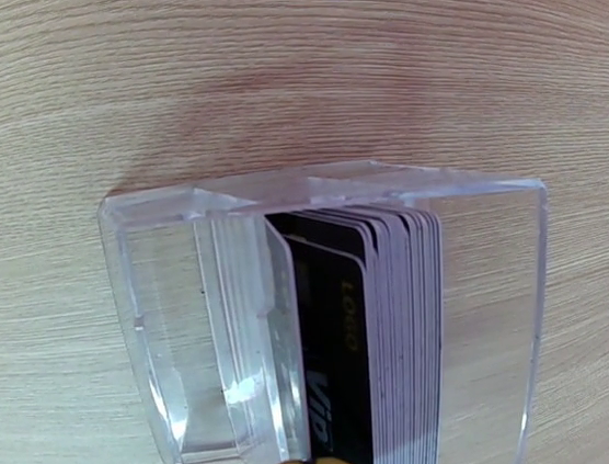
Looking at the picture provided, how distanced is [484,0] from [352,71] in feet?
0.209

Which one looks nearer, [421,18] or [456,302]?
[421,18]

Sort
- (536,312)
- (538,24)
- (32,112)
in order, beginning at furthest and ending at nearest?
(536,312) → (538,24) → (32,112)

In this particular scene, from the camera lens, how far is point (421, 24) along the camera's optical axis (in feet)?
0.485

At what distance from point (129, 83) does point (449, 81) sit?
0.360ft

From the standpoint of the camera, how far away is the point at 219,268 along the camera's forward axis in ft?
0.487

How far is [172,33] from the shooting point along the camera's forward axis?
0.136 metres

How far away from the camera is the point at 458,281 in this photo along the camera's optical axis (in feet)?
0.555

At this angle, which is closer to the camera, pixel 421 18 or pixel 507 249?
pixel 421 18

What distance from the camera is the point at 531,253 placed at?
173 mm

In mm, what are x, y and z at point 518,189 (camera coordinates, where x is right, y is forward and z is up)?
(83, 165, 17)

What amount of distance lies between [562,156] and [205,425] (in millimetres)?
179

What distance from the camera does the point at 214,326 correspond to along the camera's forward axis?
6.14 inches

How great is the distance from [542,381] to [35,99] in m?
0.241

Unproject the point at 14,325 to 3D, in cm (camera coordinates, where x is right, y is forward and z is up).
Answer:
(-10.9, 14.4, -3.4)

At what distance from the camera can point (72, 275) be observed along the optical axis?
0.145 meters

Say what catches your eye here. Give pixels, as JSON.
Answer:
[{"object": "black VIP card", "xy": [332, 346]}, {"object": "credit cards", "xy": [387, 335]}, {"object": "clear plastic case", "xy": [138, 279]}]

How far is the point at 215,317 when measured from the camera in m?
0.155
